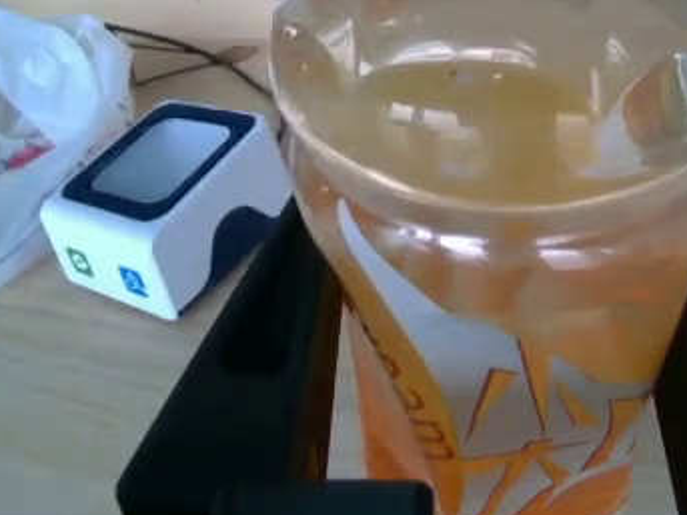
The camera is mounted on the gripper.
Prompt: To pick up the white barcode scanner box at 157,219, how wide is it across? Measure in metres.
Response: Approx. 0.139 m

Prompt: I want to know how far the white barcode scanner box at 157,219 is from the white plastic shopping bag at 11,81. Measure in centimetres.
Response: Approx. 32.0 cm

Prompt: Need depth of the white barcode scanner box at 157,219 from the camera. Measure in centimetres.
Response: Approx. 32.9 cm

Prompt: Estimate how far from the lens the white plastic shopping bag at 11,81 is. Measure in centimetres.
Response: Approx. 54.3 cm

